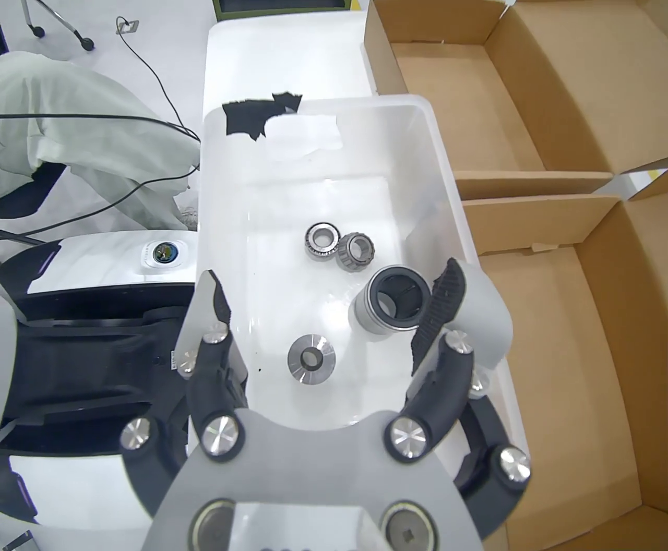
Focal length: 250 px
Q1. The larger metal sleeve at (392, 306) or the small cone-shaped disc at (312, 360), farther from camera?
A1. the larger metal sleeve

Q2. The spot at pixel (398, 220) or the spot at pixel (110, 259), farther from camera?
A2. the spot at pixel (110, 259)

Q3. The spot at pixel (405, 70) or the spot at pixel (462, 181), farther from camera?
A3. the spot at pixel (405, 70)

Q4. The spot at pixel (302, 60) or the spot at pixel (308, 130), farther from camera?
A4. the spot at pixel (302, 60)

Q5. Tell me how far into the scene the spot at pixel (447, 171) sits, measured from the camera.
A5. about 19.4 cm

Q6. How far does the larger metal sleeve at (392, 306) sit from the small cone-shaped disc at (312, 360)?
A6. about 9.5 cm

